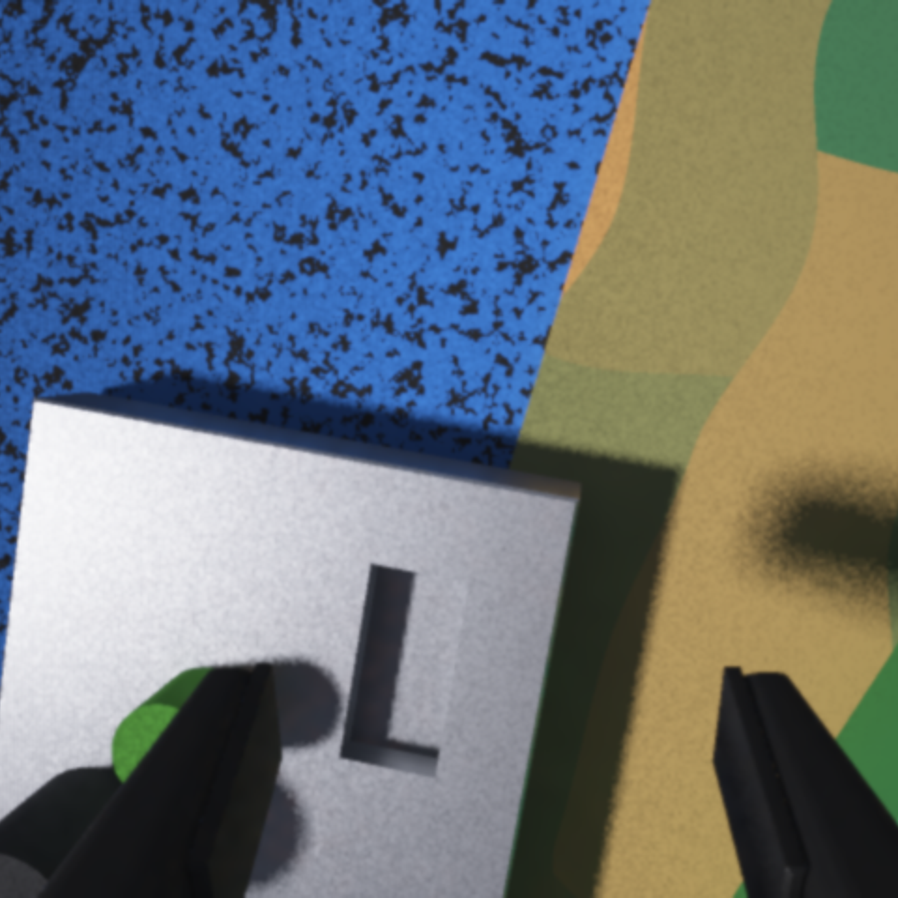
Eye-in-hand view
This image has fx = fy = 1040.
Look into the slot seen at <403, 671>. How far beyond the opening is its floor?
0.006 m

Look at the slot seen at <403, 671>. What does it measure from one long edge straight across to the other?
0.013 m

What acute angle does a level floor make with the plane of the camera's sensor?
10°

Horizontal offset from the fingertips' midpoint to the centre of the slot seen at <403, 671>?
0.019 m

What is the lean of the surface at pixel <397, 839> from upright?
90°

